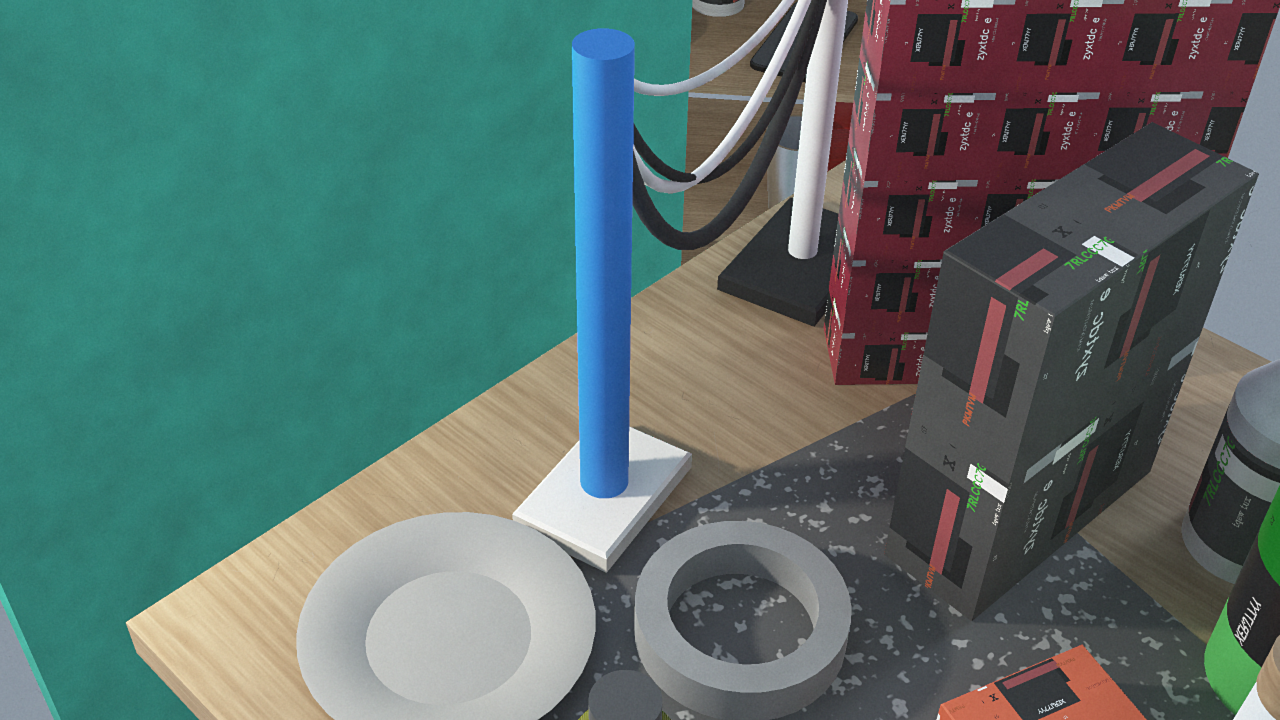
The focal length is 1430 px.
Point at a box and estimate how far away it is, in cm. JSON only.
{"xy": [1059, 360], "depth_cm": 63.1}
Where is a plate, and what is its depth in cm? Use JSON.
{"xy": [446, 623], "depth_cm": 72.8}
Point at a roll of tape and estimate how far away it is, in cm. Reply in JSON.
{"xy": [735, 681], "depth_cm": 68.0}
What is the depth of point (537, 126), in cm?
105.9
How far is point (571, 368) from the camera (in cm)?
88.0
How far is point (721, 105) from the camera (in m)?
1.86
